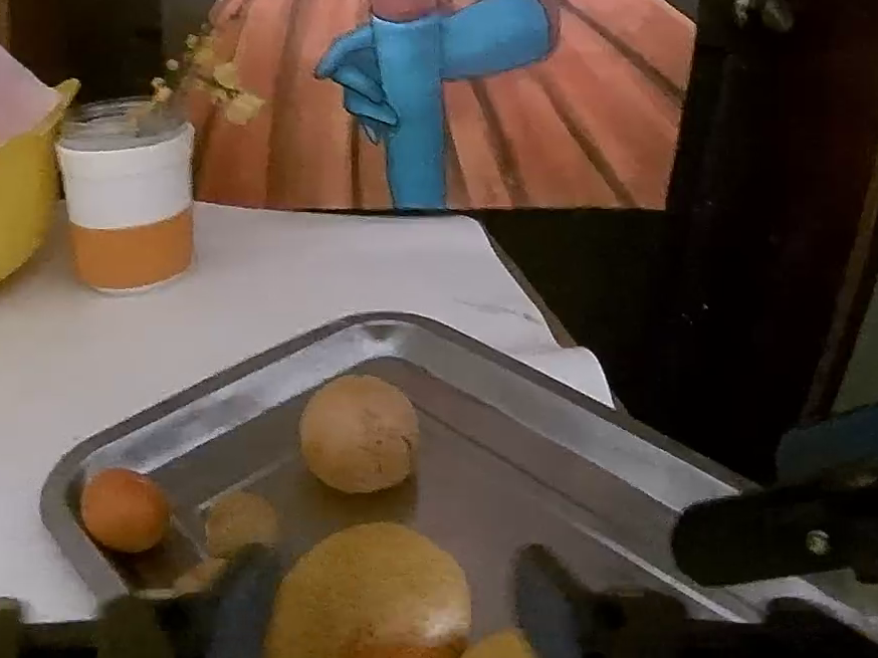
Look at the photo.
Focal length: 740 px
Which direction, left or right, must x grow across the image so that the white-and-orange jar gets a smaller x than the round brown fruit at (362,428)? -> Right.
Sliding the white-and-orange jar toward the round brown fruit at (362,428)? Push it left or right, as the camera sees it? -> Right.
